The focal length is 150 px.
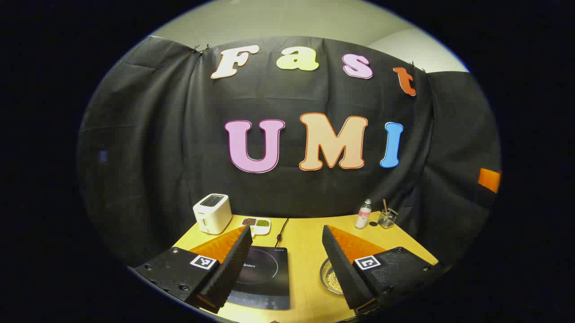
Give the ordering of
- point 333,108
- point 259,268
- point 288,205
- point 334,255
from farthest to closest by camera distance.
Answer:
point 288,205
point 333,108
point 259,268
point 334,255

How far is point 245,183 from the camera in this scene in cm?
71.9

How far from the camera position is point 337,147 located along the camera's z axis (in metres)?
0.651

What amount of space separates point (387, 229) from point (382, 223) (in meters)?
0.056

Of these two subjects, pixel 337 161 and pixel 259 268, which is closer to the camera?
pixel 259 268

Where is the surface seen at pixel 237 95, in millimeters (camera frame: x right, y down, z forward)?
(-263, -413, 639)

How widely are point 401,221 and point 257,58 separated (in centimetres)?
151.2

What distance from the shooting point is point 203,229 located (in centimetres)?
52.1

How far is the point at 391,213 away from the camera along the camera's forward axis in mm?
576

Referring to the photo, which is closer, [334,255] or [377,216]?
[334,255]

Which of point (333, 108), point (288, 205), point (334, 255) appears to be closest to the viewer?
point (334, 255)

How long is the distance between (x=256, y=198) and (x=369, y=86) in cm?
93.4

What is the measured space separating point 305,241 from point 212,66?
1.244 metres

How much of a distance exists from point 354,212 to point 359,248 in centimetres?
75.4

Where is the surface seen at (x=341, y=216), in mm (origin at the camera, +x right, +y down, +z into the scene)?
(314, 343, 744)

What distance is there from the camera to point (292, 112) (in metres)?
0.642

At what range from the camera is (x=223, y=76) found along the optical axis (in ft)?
2.040

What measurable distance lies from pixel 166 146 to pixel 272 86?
26.85 inches

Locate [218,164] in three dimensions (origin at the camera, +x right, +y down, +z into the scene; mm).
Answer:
(-369, -1, 704)

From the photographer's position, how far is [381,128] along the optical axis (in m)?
0.623

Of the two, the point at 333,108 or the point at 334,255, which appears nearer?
the point at 334,255

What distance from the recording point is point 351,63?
560 millimetres

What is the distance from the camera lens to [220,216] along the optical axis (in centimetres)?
58.6
